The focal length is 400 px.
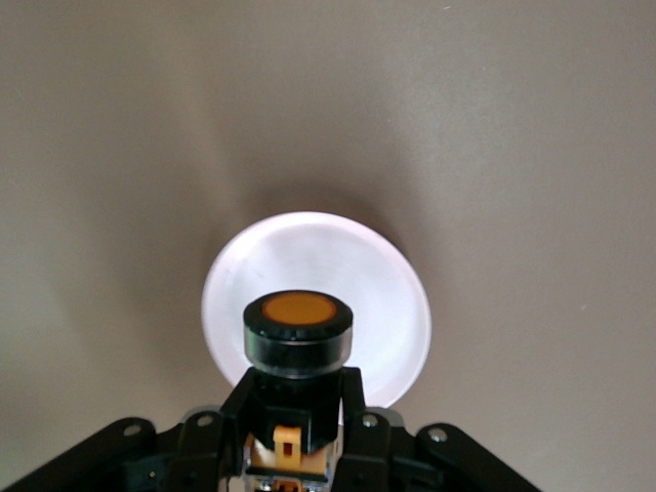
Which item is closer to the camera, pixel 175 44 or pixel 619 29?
pixel 619 29

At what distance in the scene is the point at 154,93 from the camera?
313 millimetres

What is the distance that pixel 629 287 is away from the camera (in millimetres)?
292

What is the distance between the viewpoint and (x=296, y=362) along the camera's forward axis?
121 millimetres

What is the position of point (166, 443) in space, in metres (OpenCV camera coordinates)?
(-0.047, 0.056, 0.112)

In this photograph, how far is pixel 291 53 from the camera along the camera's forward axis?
29.0 centimetres

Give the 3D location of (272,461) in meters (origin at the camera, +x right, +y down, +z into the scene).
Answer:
(-0.019, 0.070, 0.128)

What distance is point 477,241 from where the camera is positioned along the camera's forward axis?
0.301 meters

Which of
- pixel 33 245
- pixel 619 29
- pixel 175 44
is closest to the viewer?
pixel 619 29

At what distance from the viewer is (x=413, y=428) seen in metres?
0.347

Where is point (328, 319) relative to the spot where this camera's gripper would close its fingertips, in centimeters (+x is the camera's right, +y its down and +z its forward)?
(1.0, -3.6, -3.3)

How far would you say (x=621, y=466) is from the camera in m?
0.325

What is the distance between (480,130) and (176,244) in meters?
0.259

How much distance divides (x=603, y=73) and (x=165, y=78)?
1.034 feet

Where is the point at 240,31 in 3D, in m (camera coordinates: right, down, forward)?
(-0.067, -0.161, 0.292)

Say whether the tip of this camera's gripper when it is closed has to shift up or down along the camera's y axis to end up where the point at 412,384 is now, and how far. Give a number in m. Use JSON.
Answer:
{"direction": "down", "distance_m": 0.057}

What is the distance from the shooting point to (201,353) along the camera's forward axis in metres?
0.361

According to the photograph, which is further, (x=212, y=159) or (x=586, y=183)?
(x=212, y=159)

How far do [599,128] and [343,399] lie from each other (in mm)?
263

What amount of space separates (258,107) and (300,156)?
0.049 m

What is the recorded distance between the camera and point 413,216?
304mm

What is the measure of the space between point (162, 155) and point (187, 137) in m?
0.027

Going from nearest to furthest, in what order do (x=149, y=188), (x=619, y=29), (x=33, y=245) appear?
(x=619, y=29) → (x=149, y=188) → (x=33, y=245)

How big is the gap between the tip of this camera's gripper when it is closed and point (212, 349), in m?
0.199

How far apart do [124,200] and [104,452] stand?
280 mm

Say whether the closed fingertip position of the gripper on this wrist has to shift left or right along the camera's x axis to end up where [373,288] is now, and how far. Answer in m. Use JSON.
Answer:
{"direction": "right", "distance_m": 0.045}

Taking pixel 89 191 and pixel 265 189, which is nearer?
pixel 265 189
